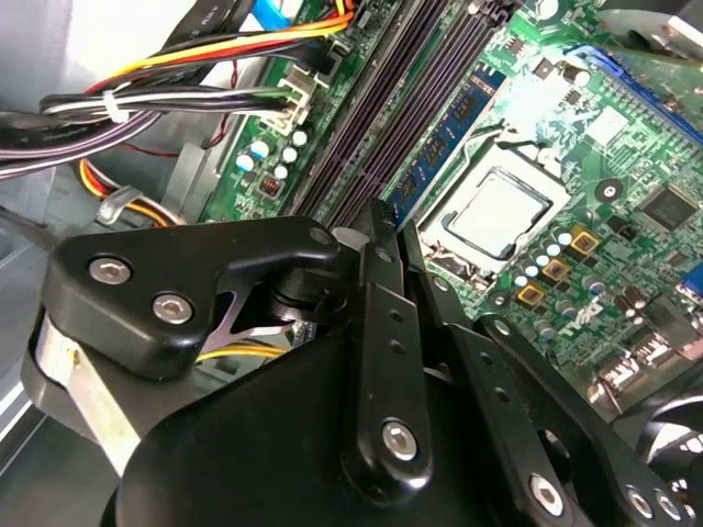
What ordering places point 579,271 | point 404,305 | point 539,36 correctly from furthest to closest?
1. point 579,271
2. point 539,36
3. point 404,305

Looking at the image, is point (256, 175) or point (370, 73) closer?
point (370, 73)

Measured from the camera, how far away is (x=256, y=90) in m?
0.149

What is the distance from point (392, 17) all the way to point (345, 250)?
9.7cm

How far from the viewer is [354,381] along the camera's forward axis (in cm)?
7.6

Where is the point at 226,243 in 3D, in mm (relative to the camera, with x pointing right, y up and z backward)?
(-27, 4, -96)

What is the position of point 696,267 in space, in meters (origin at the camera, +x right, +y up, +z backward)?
(0.174, -0.004, -0.215)

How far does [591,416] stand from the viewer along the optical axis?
0.327 ft

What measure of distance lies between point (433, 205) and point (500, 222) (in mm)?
33

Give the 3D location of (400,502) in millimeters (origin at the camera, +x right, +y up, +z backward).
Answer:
(7, -35, -62)

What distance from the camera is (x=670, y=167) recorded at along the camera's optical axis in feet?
0.626

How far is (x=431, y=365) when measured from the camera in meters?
0.106

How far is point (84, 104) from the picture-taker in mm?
132

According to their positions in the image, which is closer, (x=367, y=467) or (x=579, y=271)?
(x=367, y=467)

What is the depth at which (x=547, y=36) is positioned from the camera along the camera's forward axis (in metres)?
0.166

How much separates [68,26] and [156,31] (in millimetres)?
41

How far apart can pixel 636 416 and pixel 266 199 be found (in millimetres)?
200

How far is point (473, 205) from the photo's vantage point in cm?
20.1

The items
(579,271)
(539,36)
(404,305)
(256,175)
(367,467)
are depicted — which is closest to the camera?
(367,467)

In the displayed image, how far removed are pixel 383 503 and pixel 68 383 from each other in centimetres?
5.8

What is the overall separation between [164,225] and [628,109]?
207 millimetres

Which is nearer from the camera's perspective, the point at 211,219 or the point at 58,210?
the point at 58,210

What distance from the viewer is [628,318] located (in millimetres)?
236
